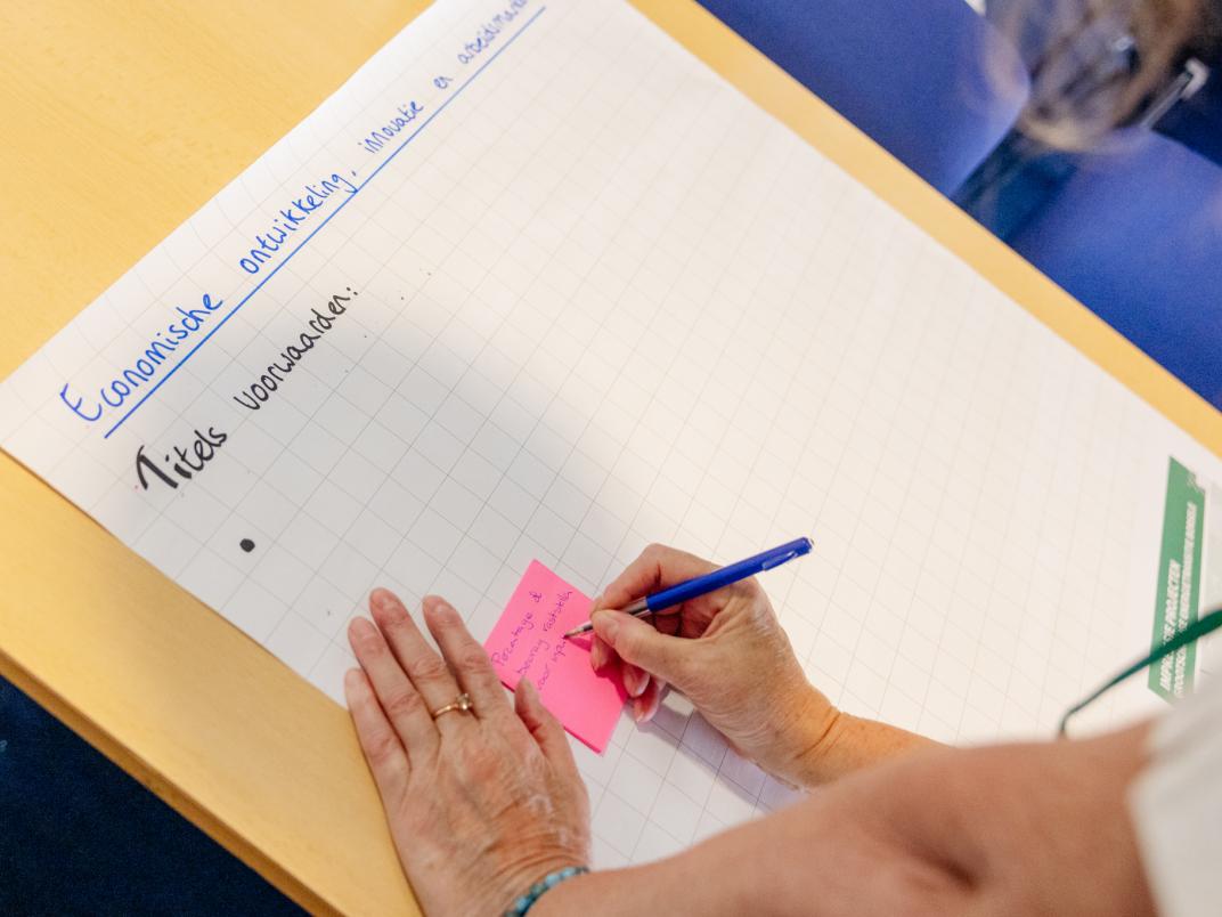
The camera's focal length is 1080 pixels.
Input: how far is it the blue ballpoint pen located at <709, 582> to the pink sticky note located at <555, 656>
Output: 3.2 inches
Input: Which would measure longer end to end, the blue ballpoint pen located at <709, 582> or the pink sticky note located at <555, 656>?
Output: The blue ballpoint pen
